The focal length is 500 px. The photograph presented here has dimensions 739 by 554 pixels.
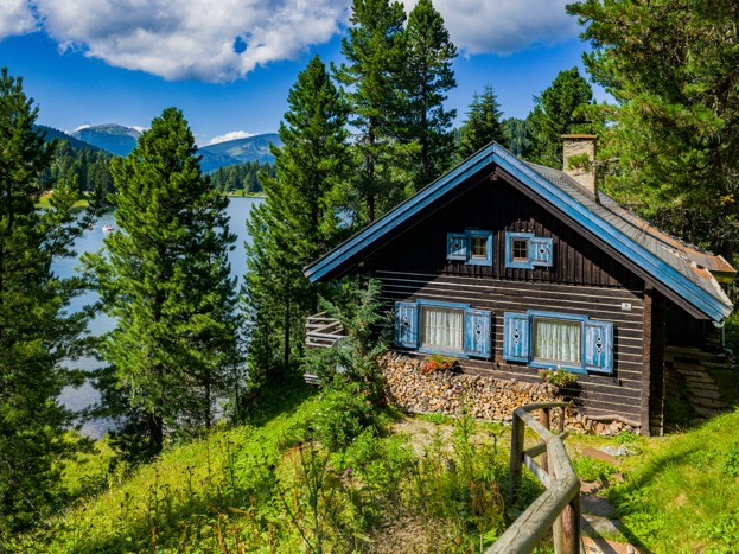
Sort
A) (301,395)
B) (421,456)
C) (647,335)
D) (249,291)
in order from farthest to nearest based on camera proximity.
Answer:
(249,291)
(301,395)
(647,335)
(421,456)

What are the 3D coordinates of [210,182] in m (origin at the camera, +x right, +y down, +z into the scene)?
(-6.71, -4.01, 21.14)

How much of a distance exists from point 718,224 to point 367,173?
17.9 meters

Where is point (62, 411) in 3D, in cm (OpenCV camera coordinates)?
(-1003, 438, 1639)

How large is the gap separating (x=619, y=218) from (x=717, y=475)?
31.4 ft

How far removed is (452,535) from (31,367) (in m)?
14.7

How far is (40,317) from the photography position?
1499 centimetres

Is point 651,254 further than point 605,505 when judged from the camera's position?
Yes

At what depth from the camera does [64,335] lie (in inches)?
663

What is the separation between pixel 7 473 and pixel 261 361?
15512mm

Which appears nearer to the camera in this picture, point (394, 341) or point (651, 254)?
point (651, 254)

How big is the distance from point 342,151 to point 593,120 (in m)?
11.5

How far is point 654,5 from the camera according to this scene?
337 inches

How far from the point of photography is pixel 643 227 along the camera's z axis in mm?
17164

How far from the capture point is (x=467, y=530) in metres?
5.39

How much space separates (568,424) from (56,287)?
52.7 feet

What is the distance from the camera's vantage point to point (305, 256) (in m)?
24.9

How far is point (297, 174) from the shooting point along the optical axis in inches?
968

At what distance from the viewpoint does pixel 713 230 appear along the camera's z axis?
23.7 m

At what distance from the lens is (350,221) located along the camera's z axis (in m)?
28.1

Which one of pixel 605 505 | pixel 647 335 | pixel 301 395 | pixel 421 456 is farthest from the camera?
pixel 301 395

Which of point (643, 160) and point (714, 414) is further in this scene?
point (714, 414)

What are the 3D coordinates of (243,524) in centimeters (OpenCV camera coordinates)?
(-168, 331, 667)
